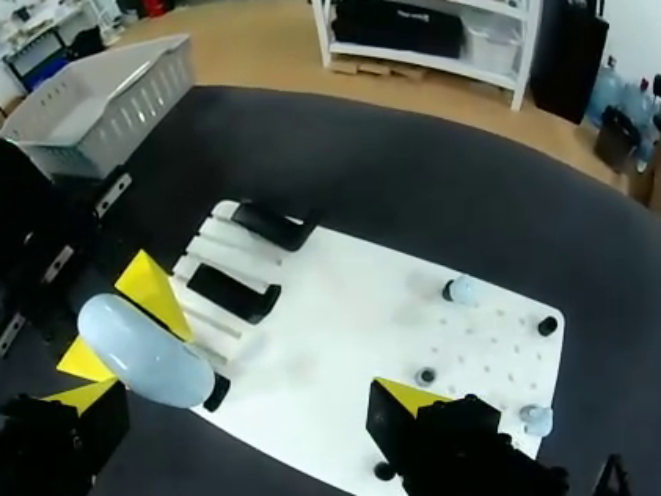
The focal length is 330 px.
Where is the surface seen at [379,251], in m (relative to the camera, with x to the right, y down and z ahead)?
(0.035, 0.003, 0.240)

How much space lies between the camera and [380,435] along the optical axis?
3.72 inches

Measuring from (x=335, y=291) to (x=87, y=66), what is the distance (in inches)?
24.24

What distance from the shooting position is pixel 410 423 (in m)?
0.079

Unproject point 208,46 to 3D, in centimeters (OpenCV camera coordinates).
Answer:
(-91.2, -169.8, 225.0)

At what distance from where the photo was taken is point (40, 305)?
11.9cm

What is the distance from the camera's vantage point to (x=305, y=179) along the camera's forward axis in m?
0.290

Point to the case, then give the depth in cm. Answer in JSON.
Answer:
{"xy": [146, 355], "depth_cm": 8.6}

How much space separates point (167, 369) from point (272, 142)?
275 millimetres

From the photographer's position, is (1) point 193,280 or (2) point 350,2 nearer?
(1) point 193,280

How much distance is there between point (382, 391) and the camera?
0.098m

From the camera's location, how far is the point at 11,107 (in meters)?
2.339

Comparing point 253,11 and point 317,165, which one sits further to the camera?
point 253,11

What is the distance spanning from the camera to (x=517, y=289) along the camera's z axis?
0.731 feet

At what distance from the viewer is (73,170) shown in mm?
322

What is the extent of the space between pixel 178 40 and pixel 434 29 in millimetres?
1629

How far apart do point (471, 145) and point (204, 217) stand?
0.269 meters

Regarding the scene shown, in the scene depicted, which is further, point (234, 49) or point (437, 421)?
point (234, 49)
